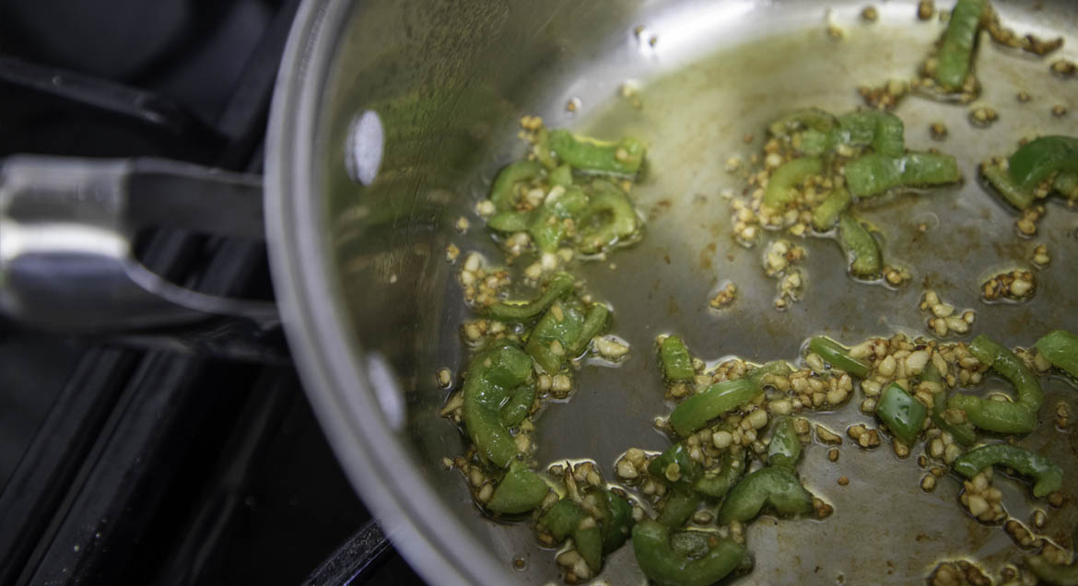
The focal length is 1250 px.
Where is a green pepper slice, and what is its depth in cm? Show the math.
Location: (492, 397)
Endpoints: (487, 459), (500, 343)
Apparent size = √((500 - 487)² + (459 - 343)²) = 117 px
Actual size ≈ 2.8 cm
Distance from the camera = focal length × actual size / apparent size = 1250 × 2.8 / 117 = 29.9 cm
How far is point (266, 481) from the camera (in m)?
0.306
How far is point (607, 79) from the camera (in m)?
0.356
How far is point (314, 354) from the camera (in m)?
0.238
